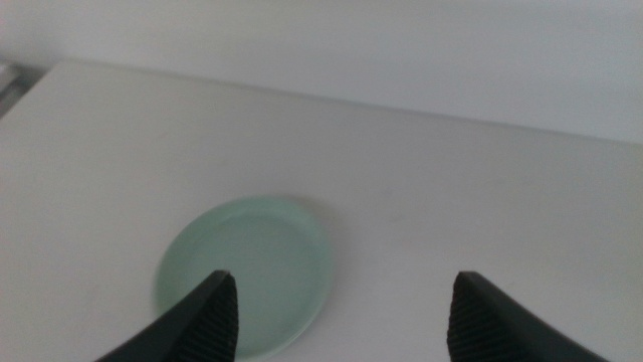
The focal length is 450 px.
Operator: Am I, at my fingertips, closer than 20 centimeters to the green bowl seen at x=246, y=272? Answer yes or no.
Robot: no
